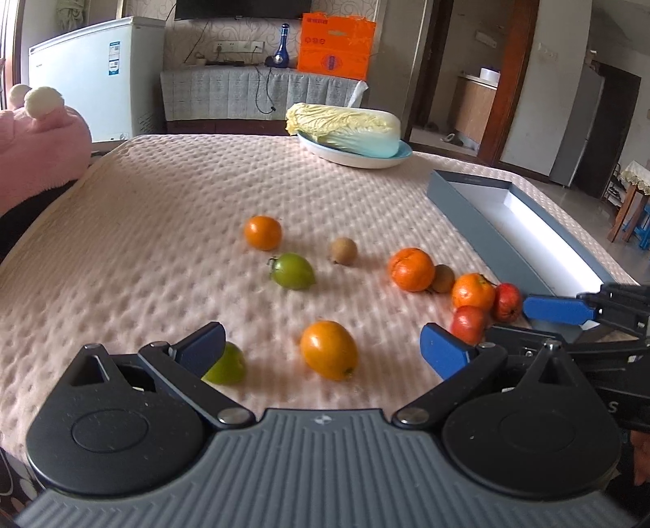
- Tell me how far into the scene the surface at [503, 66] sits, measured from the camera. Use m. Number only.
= 1.990
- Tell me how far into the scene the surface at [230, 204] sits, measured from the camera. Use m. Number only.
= 0.326
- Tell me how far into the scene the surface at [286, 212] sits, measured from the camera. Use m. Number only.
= 0.330
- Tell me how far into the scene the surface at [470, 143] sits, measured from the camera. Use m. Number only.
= 2.864
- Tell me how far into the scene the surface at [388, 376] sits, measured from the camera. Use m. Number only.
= 0.184
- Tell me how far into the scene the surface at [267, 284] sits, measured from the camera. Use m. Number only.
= 0.237
